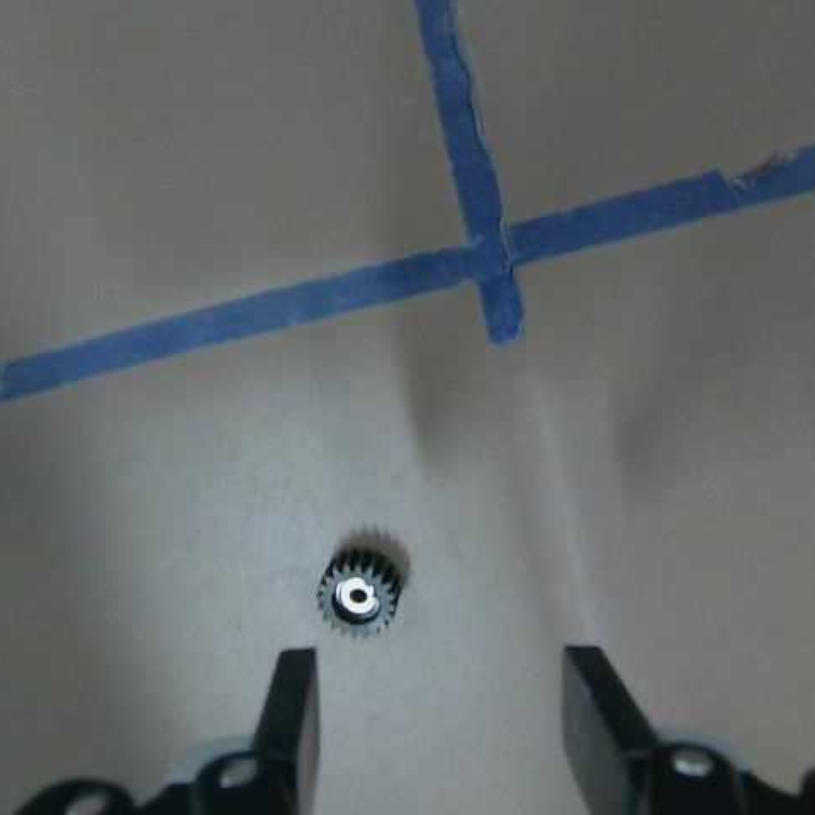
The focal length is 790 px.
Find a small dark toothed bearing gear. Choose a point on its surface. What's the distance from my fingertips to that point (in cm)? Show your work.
Where the fingertips would meet: at (438, 691), depth ~ 16.0 cm
Small dark toothed bearing gear: at (360, 584), depth ~ 21.7 cm
Ahead = object depth - fingertip depth = 21.7 - 16.0 = 5.7 cm
Right of the fingertips ~ -1.7 cm
Down from the fingertips ~ -0.9 cm
Straight-line distance = sqrt(ahead**2 + right**2 + down**2) = sqrt(5.7**2 + (-1.7)**2 + (-0.9)**2) = 6.0 cm
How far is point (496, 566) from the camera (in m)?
0.21
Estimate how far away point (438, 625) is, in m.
0.22
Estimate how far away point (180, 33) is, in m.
0.19
